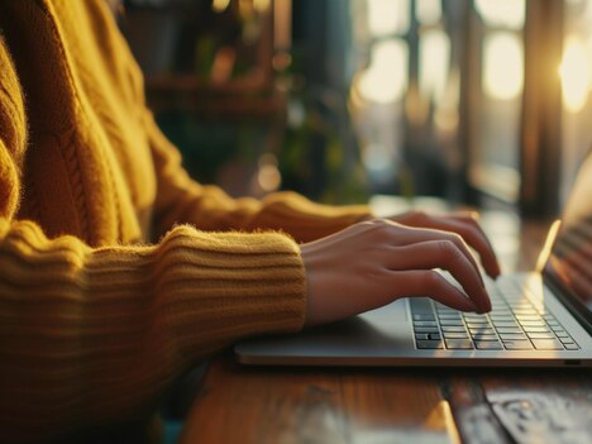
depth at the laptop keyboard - 59.8 cm
